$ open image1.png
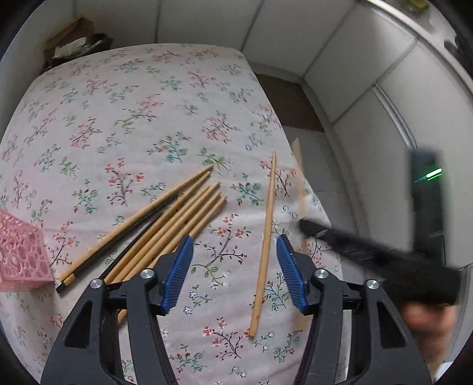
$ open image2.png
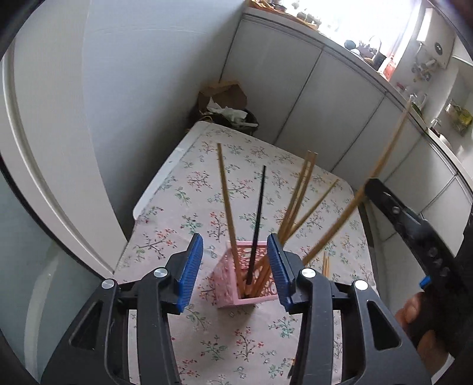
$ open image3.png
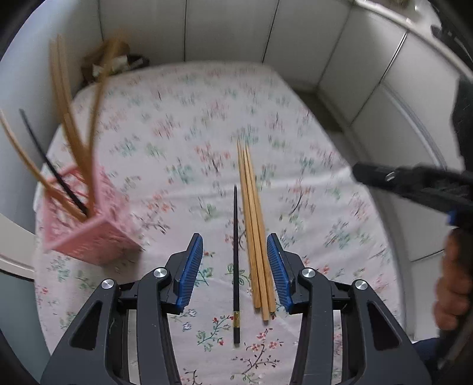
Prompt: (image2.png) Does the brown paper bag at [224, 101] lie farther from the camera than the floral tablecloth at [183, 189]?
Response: yes

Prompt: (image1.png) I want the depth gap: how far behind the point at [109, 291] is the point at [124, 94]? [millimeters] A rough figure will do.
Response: Roughly 156 millimetres farther from the camera.

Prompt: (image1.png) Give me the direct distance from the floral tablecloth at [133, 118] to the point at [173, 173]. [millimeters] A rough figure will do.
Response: Around 107 millimetres, point to point.

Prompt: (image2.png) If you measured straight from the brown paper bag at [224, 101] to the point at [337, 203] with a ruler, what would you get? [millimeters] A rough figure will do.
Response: That's roughly 588 millimetres.

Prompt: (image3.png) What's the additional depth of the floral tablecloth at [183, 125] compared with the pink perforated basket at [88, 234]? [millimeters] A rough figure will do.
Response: The gap is 179 millimetres.

